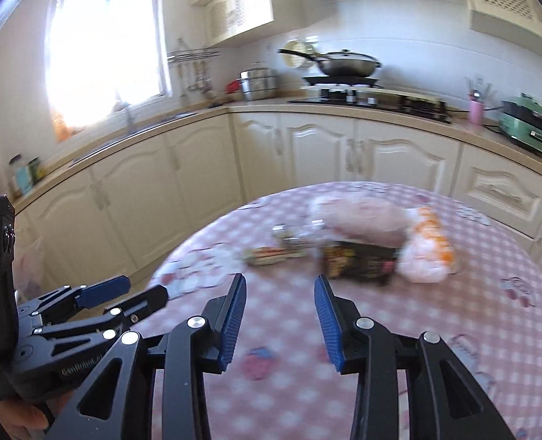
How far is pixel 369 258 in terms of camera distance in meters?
0.231

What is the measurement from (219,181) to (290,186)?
0.479 metres

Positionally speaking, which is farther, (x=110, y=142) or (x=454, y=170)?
(x=110, y=142)

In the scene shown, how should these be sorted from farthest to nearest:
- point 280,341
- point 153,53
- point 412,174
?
1. point 153,53
2. point 412,174
3. point 280,341

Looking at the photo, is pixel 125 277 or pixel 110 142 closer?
pixel 125 277

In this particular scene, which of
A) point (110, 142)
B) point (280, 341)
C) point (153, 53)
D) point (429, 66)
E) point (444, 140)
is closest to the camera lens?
point (280, 341)

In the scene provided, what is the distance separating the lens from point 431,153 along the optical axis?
602mm

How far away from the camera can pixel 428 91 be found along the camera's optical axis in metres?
0.855

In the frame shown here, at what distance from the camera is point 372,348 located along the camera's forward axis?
6.2 cm

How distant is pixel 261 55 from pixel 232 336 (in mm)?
1998

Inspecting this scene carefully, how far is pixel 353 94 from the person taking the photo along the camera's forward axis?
0.899 meters

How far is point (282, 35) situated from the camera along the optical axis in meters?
1.287

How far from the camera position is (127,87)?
1.291 m

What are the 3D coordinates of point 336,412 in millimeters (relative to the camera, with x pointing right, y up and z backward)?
(46, -140, -116)

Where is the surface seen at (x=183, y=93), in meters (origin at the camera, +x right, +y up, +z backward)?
(-0.699, 1.003, -1.512)

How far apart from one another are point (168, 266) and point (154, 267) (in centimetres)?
117.2

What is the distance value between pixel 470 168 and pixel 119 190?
1.482 meters

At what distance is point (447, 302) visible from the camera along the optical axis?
6.70 inches

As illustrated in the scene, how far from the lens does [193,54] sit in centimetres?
140.1

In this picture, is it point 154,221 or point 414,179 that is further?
point 154,221

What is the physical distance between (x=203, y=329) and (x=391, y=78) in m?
1.421

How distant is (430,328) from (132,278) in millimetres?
1422

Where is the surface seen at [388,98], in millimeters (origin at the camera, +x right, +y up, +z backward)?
(534, 566, -840)
